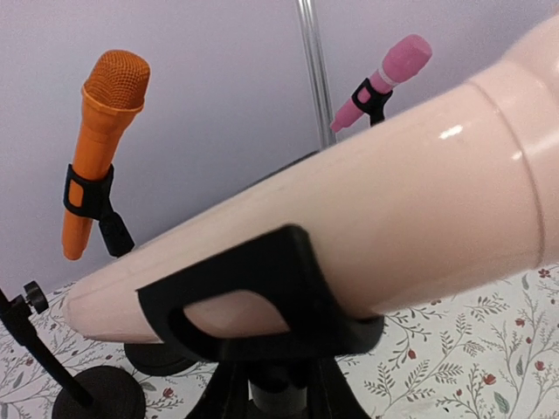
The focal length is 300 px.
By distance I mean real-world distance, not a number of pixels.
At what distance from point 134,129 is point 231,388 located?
526 millimetres

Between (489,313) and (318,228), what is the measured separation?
1.043 ft

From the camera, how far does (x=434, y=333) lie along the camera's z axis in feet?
0.816

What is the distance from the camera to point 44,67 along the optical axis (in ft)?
1.191

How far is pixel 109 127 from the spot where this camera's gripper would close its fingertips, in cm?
18.2

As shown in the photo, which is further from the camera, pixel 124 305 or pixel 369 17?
pixel 369 17

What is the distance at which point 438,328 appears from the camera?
0.826ft

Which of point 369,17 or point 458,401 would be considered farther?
point 369,17

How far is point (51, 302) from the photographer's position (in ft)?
1.301

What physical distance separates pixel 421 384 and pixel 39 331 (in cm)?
50.7

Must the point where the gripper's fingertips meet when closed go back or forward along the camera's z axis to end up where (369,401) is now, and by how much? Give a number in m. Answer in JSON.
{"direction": "forward", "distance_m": 0.110}

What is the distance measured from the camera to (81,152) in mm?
196

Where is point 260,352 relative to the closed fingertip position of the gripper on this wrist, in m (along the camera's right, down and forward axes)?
(-0.003, -0.024, -0.043)

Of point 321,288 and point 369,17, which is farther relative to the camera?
point 369,17

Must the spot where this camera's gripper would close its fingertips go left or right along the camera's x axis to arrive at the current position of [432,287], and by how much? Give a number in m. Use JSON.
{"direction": "right", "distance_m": 0.023}

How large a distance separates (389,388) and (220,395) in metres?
0.215

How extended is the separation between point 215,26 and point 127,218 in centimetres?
42.2

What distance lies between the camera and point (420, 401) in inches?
7.46

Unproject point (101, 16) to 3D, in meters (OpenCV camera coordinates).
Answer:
(-0.313, -0.339, 0.395)

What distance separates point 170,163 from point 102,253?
8.67 inches

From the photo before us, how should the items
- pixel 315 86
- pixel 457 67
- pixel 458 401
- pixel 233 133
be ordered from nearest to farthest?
pixel 458 401, pixel 457 67, pixel 233 133, pixel 315 86

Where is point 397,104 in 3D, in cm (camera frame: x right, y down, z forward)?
(25.4, -21.2, 56.6)

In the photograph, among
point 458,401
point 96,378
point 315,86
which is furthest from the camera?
point 315,86

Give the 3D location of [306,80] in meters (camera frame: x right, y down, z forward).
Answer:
(0.072, -0.308, 0.690)

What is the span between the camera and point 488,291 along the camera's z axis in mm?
272

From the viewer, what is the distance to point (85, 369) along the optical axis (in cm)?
26.7

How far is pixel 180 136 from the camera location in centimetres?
54.5
